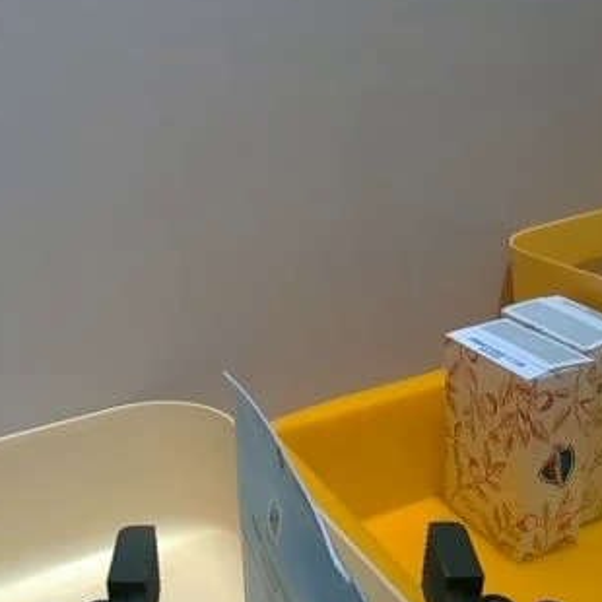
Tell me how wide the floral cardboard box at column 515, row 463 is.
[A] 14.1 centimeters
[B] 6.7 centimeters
B
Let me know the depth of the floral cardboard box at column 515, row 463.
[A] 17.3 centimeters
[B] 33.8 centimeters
B
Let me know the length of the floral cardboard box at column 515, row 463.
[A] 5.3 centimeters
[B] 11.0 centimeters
B
